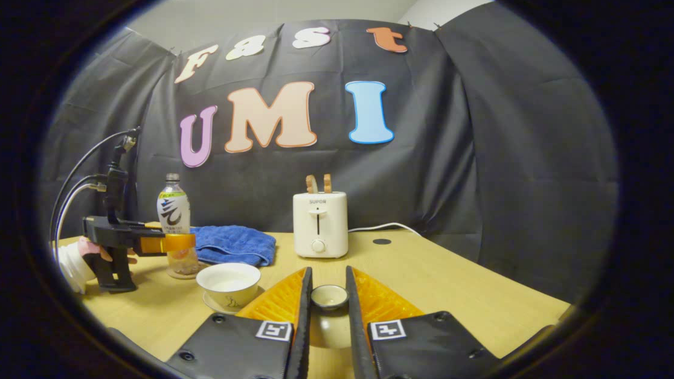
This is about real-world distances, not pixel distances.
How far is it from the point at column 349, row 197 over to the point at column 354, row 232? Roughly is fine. About 16 centimeters.
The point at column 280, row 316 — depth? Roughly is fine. About 8 centimeters.
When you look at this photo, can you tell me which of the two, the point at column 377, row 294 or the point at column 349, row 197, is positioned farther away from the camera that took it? The point at column 349, row 197.
